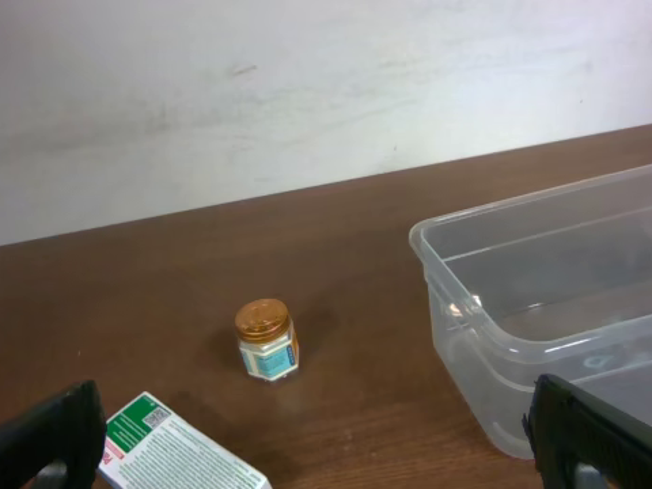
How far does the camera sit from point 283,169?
62.0 cm

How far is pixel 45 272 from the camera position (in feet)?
1.78

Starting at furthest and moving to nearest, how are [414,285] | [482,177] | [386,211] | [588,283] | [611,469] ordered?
[482,177] → [386,211] → [414,285] → [588,283] → [611,469]

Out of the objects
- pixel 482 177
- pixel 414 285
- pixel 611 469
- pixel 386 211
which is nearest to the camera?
pixel 611 469

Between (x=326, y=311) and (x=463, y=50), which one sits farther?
(x=463, y=50)

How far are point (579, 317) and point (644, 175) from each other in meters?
0.11

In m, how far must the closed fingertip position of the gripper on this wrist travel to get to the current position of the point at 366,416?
0.22

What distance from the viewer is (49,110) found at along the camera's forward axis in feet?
1.81

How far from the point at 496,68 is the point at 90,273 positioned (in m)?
0.57

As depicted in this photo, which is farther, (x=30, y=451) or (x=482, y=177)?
(x=482, y=177)

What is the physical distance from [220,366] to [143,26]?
1.345 ft

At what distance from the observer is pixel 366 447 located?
27.6 cm

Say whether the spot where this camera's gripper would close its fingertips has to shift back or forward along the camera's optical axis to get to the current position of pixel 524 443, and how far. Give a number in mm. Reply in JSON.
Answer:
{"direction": "forward", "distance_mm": 150}

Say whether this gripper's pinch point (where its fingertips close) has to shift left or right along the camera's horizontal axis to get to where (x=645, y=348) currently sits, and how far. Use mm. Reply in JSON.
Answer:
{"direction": "right", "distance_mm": 157}

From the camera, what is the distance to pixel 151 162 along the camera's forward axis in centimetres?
59.6

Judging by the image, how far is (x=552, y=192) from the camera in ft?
1.01

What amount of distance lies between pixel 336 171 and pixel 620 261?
37.4 centimetres

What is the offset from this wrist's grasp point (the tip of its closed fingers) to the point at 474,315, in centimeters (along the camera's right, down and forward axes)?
(7.6, 0.2, 12.6)

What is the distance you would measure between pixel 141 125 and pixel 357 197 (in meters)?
0.30

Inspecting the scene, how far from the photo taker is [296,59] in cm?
54.9

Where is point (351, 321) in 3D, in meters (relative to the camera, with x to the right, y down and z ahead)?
(0.022, 0.066, 0.380)

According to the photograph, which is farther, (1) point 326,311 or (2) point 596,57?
(2) point 596,57

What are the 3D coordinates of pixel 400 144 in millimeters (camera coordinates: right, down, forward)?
(103, -139, 618)

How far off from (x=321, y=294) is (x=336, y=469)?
17.7 cm

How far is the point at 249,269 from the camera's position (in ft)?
1.56

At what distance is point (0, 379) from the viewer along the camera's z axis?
384mm

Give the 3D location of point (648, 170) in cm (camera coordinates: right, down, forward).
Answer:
(23.2, -5.3, 31.7)
